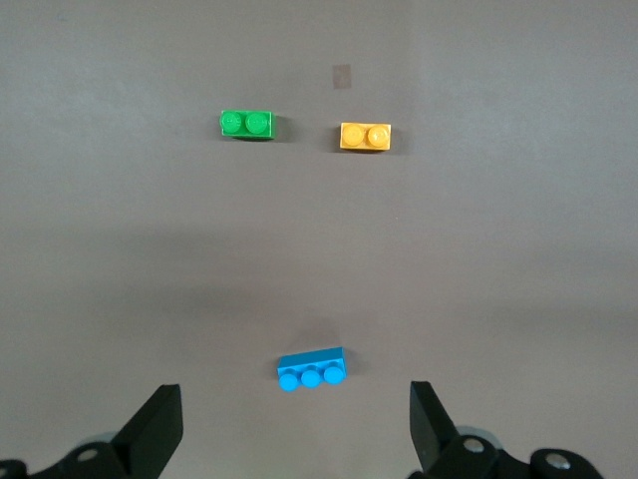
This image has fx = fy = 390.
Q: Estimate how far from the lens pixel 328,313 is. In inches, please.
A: 22.3 inches.
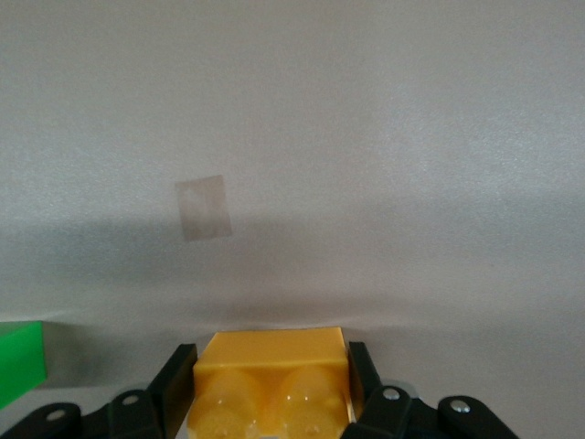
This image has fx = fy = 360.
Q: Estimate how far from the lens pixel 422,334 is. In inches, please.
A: 6.8 inches.
